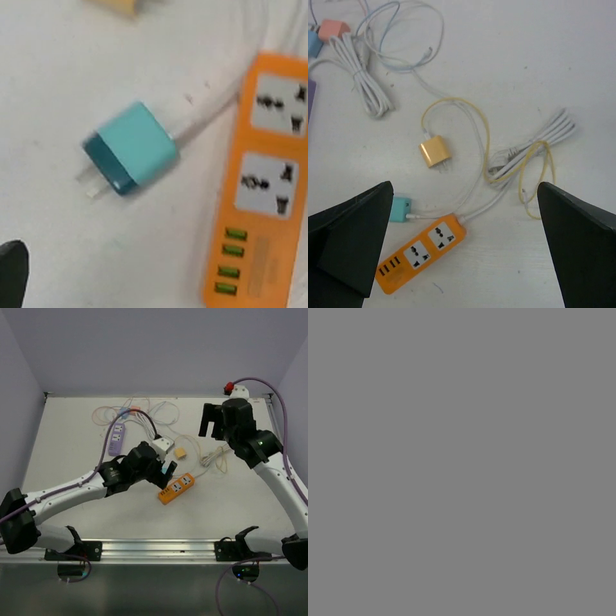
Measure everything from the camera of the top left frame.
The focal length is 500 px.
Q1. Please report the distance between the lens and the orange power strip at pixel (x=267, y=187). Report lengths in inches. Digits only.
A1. 11.0

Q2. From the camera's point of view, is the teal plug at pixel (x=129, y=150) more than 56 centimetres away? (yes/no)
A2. no

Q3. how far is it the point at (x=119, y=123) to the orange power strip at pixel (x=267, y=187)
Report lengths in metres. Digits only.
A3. 0.091

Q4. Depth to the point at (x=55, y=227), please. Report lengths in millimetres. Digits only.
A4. 309

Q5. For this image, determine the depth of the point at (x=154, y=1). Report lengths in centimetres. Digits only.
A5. 32.7

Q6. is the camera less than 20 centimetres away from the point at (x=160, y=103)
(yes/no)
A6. no

